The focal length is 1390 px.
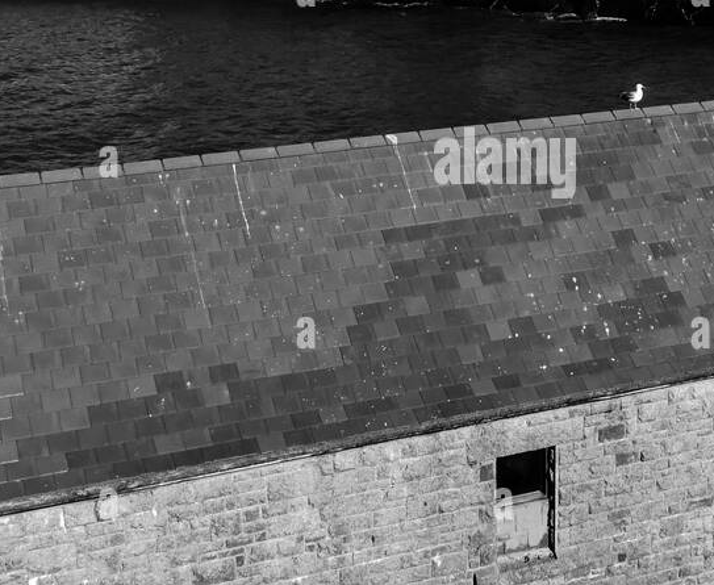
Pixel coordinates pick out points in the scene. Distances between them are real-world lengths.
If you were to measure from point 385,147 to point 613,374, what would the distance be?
3.72 metres

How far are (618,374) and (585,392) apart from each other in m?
0.50

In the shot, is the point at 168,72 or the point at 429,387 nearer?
the point at 429,387

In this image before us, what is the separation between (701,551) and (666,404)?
2013mm

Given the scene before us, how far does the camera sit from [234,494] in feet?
47.2

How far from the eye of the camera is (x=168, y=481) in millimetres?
14092

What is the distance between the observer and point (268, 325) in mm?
15086

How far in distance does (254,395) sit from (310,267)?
1.65m

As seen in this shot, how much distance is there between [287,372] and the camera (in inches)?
584

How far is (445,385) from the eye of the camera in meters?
15.0

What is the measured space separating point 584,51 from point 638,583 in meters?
56.4

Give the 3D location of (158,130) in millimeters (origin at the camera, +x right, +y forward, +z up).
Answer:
(-7638, 54665, 6290)

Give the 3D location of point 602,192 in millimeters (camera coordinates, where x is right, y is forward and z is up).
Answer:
(2973, 16583, 1207)

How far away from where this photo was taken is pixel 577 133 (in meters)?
16.8

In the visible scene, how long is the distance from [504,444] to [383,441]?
145 cm

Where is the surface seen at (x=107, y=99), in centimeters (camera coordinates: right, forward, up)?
(-1058, 6033, 827)

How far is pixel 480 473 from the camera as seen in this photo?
15.2m

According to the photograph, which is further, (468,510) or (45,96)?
(45,96)

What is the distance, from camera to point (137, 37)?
75856 mm

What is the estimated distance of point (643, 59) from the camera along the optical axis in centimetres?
6752

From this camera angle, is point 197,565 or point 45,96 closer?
point 197,565
